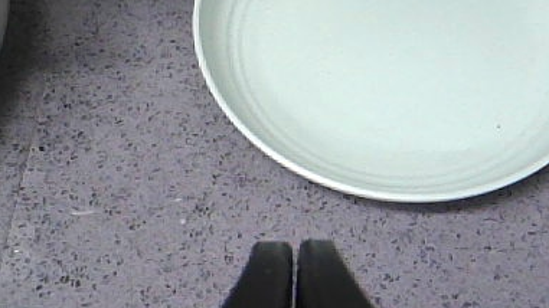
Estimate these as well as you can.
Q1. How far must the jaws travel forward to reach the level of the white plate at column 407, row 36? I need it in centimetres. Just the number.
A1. 24.7

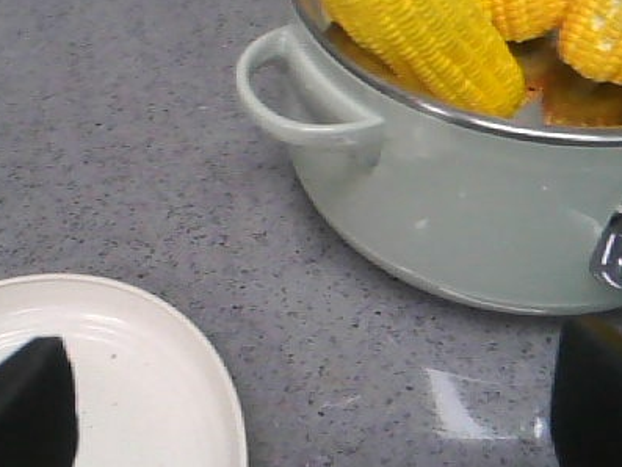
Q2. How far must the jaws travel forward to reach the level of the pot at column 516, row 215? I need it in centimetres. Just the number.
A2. 17.1

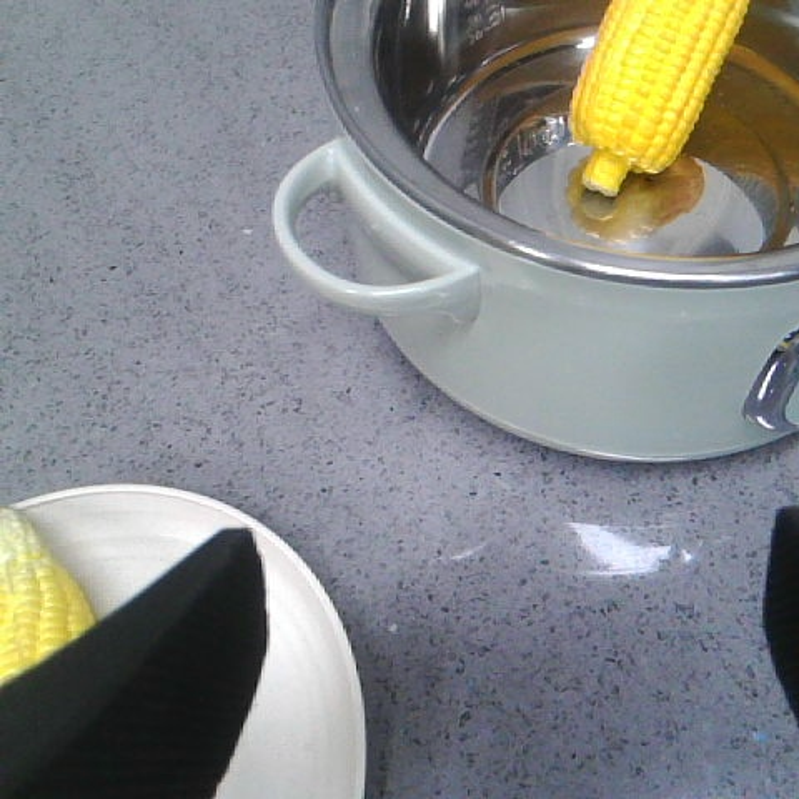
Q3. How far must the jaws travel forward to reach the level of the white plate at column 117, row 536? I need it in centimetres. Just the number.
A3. 16.5

